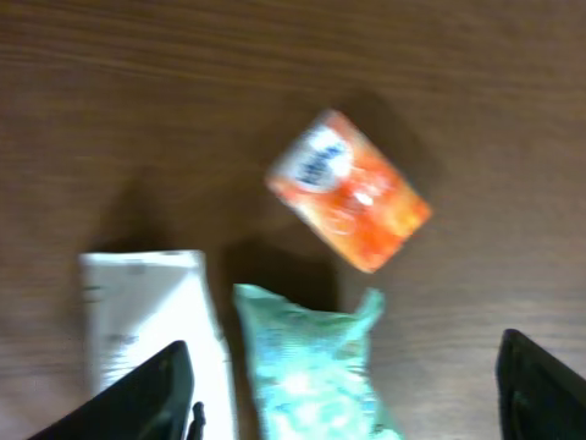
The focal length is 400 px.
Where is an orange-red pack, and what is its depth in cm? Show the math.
Pixel: (332, 177)
Edges: (314, 228), (384, 158)
Span in pixels = √((384 - 314)² + (228 - 158)²) = 99 px
Actual span ≈ 5.2 cm
Depth = focal length · actual span / span in pixels = 400 · 5.2 / 99 = 21.0 cm
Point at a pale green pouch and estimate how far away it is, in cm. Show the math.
Pixel: (316, 399)
Edges: (250, 370), (367, 355)
Span in pixels = √((367 - 250)² + (370 - 355)²) = 118 px
Actual span ≈ 6.4 cm
Depth = focal length · actual span / span in pixels = 400 · 6.4 / 118 = 21.7 cm
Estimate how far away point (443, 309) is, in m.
0.26
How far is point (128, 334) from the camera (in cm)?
18.6
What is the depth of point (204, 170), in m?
0.22
